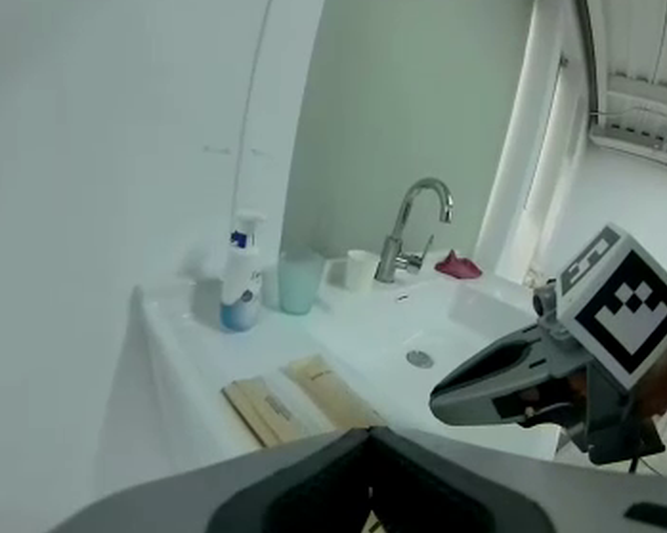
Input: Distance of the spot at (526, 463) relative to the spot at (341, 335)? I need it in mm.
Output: 477 mm
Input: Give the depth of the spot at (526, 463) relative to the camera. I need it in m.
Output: 0.064 m
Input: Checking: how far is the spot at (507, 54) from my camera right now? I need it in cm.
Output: 119.9 cm
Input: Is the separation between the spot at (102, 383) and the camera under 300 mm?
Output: no
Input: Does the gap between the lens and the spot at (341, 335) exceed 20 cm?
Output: yes
